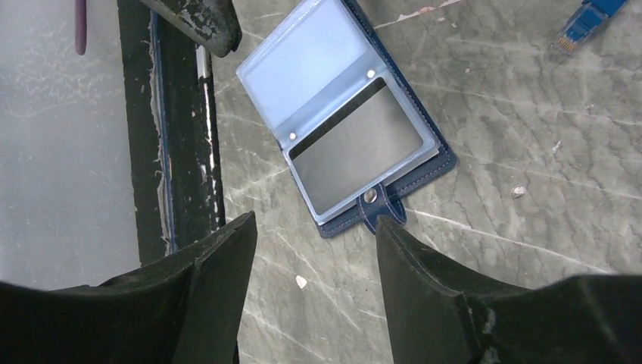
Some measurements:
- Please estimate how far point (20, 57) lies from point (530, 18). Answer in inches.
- 24.8 in
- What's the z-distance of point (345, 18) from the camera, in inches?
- 8.4 in
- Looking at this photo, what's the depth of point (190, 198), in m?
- 0.306 m
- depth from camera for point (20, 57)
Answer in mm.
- 468 mm
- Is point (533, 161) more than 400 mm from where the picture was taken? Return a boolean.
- false
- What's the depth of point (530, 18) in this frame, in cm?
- 17.7 cm
